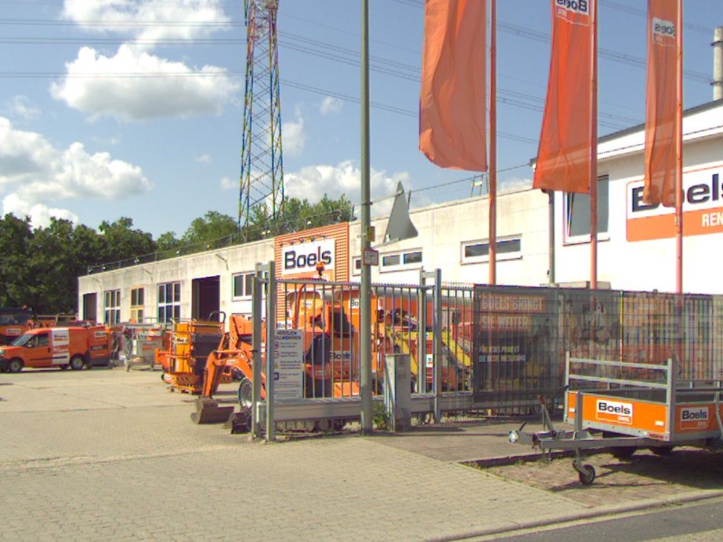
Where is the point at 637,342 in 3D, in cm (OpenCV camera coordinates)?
(483, 124, 1429)

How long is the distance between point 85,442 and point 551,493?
6975 mm

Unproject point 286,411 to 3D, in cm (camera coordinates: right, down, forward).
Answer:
(-101, 180, 1019)

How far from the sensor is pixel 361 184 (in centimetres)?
1048

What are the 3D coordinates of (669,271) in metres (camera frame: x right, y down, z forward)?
(7.07, 0.05, 18.88)

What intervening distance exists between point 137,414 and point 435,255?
12.4 meters

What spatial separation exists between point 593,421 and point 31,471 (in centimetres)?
648

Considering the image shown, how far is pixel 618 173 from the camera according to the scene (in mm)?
20060

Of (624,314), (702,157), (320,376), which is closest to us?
(320,376)

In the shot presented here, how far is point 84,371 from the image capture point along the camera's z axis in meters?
34.3

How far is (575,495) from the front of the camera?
26.7 feet

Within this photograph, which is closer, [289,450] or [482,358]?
[289,450]

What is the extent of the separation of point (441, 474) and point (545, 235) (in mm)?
14313

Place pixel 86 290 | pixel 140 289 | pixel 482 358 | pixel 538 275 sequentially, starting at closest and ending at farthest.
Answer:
1. pixel 482 358
2. pixel 538 275
3. pixel 140 289
4. pixel 86 290

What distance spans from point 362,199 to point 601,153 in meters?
11.3

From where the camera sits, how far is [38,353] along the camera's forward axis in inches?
1261

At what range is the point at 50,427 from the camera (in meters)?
13.6

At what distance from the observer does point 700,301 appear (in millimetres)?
15267

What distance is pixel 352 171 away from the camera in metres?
10.3

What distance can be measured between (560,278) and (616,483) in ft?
42.3

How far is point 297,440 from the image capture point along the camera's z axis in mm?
10976

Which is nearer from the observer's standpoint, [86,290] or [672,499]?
[672,499]
